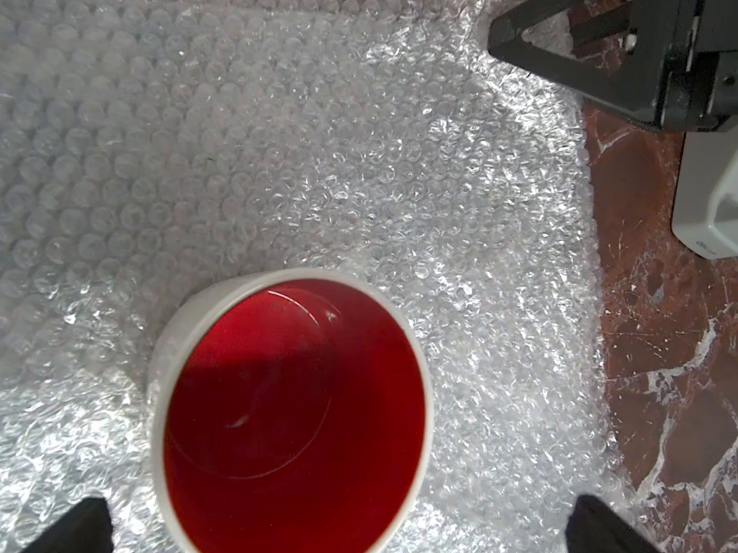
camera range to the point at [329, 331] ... 8 inches
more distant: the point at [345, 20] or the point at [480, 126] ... the point at [480, 126]
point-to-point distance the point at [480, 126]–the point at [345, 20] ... 4 inches
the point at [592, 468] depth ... 12 inches
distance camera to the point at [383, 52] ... 10 inches
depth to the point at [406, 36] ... 10 inches
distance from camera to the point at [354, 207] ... 9 inches
